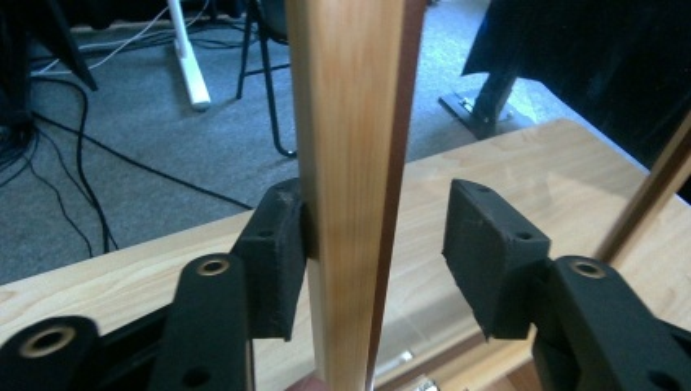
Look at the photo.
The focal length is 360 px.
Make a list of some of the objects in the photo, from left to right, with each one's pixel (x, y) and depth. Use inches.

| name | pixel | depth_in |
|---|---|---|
| black cable | [106, 237] | 38.1 |
| white metal table leg | [199, 96] | 52.1 |

